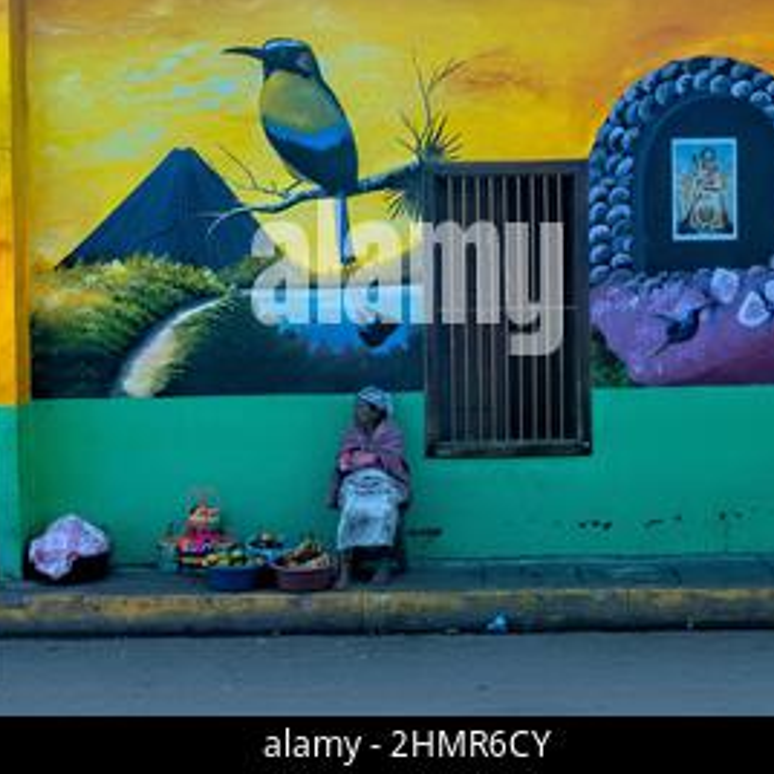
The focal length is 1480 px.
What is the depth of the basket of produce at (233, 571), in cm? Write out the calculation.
Opposite edges: (202, 569), (265, 569)
Actual size ≈ 36.6 cm
Apparent size = 265 - 202 = 63 px
Depth = focal length × actual size / apparent size = 1480 × 36.6 / 63 = 859.8 cm
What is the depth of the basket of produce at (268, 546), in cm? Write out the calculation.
Opposite edges: (246, 548), (284, 548)
Actual size ≈ 23.0 cm
Apparent size = 284 - 246 = 38 px
Depth = focal length × actual size / apparent size = 1480 × 23.0 / 38 = 895.8 cm
